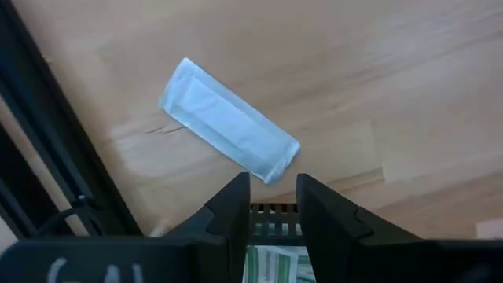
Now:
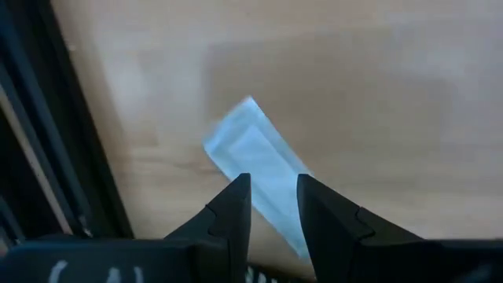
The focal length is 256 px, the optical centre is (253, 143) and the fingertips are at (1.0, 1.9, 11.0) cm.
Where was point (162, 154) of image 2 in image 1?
[134, 127]
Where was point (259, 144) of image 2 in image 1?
[204, 92]
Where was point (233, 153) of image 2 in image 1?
[186, 106]
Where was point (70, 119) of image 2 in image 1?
[57, 113]
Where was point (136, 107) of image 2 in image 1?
[97, 83]
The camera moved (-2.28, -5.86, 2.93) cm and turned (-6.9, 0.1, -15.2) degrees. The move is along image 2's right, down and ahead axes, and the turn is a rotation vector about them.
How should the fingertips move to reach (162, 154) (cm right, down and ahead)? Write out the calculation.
Same point in image 1: (134, 127)
Lens distortion: small
Without the rotation = (134, 127) rotated by (6.9, -0.1, 15.2) degrees = (143, 64)
Parallax in y = 64 - 154 = -90 px
Pixels from centre = 64 - 143 = -79 px
Depth = (focal length * move down - pixels from centre * move ahead) / parallax = (256 * (-5.86) - (-79) * 2.93) / (-90) = (-1500.16 - (-231.47)) / (-90) = -1268.69 / (-90) = 14.1 cm
Right of the camera = (x - centre x) * depth / focal length = (162 - 253) * 14.1 / 256 = -5.0 cm
Down from the camera = (y - centre y) * depth / focal length = (154 - 143) * 14.1 / 256 = 0.6 cm
From the fingertips = (right, down, depth) - fingertips = (-5.0, 0.6, 14.1) - (1.0, 1.9, 11.0) = (-6.0, -1.3, 3.1) cm
Is that point where the fingertips would close? no
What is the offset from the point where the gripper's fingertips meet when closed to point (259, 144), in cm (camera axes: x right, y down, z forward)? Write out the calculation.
Same point in image 1: (204, 92)
Lens distortion: small
Without the rotation = (204, 92) rotated by (6.9, -0.1, 15.2) degrees = (222, 48)
Parallax in y = 48 - 144 = -96 px
Pixels from centre = 48 - 143 = -95 px
Depth = (focal length * move down - pixels from centre * move ahead) / parallax = (256 * (-5.86) - (-95) * 2.93) / (-96) = (-1500.16 - (-278.35)) / (-96) = -1221.81 / (-96) = 12.7 cm
Right of the camera = (x - centre x) * depth / focal length = (259 - 253) * 12.7 / 256 = 0.3 cm
Down from the camera = (y - centre y) * depth / focal length = (144 - 143) * 12.7 / 256 = 0.0 cm
From the fingertips = (right, down, depth) - fingertips = (0.3, 0.0, 12.7) - (1.0, 1.9, 11.0) = (-0.7, -1.9, 1.7) cm
Is that point where the fingertips would close? no
